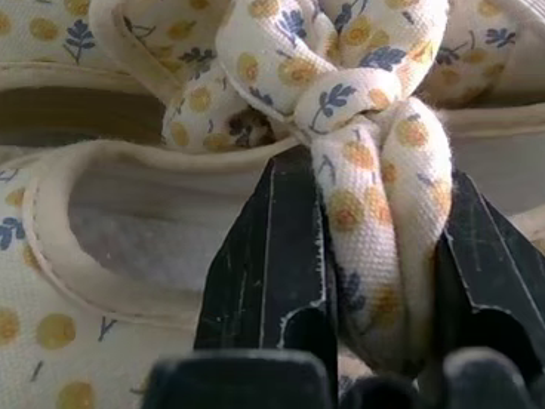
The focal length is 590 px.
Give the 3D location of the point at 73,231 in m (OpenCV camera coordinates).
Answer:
(-0.034, 0.004, 0.103)

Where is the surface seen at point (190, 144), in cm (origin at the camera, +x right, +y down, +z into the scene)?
(-1.6, -1.2, 11.8)

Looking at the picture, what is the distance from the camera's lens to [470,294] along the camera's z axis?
0.210ft

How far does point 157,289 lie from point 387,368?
0.039 m

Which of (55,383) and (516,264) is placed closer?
(516,264)

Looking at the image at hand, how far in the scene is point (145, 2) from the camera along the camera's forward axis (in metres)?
0.105

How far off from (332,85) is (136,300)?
4.5cm

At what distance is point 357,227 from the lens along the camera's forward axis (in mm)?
72

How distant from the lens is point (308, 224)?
0.075 metres

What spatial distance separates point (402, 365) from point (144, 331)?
0.041 m

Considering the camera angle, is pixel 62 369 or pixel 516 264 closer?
pixel 516 264

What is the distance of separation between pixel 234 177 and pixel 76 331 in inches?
1.65

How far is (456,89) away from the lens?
0.430 ft

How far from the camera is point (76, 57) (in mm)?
118

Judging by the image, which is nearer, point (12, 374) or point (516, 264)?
point (516, 264)

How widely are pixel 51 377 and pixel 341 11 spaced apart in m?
0.077

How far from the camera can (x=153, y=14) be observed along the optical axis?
10.7 centimetres

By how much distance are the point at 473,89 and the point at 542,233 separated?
41mm

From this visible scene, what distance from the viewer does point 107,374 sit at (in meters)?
0.094

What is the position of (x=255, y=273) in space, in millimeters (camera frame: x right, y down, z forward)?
(-2, 8, 69)

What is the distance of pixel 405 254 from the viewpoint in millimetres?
72
